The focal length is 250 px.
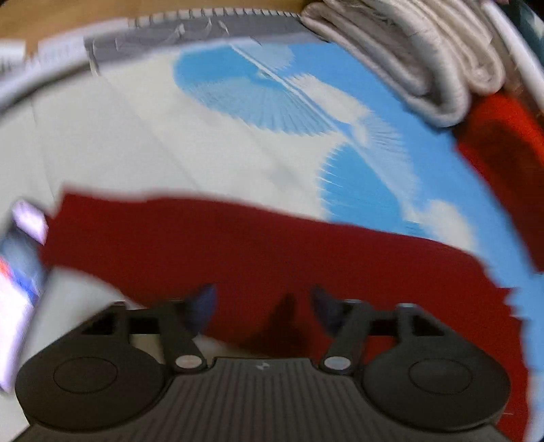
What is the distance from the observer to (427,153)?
41.8 cm

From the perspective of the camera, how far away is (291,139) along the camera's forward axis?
290 mm

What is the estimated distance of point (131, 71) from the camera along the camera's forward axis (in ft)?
0.881

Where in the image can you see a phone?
[20, 271]

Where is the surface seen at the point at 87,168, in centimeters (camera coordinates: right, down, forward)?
(-17.0, -5.7, 19.3)

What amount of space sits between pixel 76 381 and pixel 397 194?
0.364m

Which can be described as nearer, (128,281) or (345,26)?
(128,281)

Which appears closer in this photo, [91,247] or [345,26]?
[91,247]

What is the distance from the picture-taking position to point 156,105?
0.828 feet

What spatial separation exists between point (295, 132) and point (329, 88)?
0.576 ft

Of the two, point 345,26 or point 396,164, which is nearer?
point 396,164

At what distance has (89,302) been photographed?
0.146 meters

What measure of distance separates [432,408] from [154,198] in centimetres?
21.3

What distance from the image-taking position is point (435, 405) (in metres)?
0.037

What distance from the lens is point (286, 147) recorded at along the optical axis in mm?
281

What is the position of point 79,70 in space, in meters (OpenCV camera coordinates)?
(-0.269, -0.228, 0.237)

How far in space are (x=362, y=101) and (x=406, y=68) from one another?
0.286 meters

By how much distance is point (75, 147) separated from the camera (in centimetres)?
19.8
